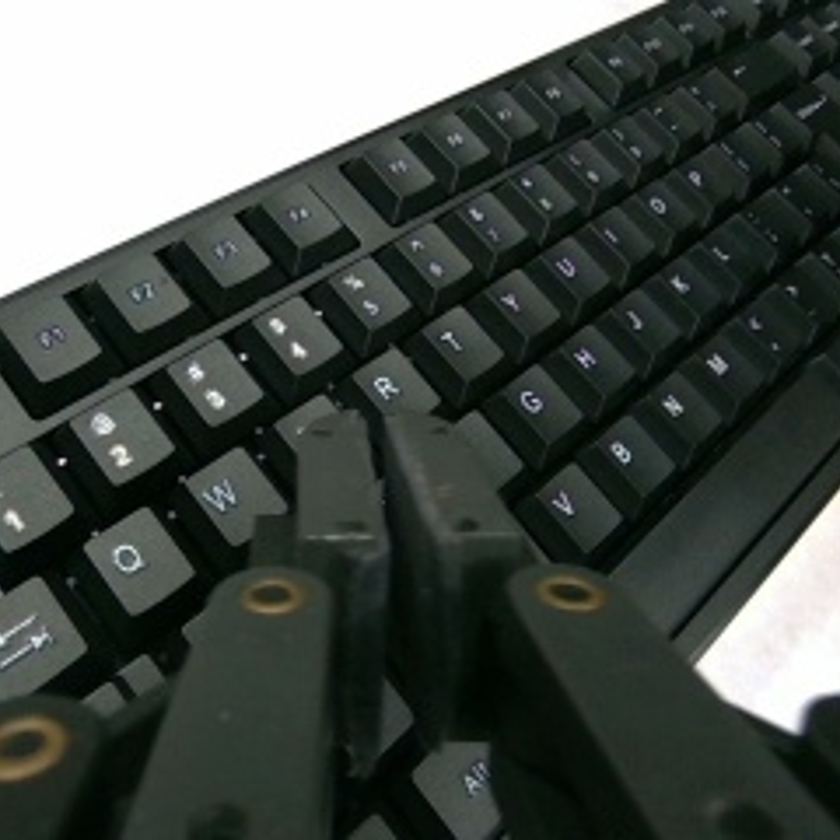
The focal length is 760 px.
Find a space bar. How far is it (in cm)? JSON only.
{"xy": [680, 561], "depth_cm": 14.5}
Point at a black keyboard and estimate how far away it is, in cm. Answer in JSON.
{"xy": [652, 260], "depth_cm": 17.9}
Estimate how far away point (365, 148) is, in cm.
17.4
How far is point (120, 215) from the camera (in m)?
0.175
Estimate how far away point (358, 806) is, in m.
0.112
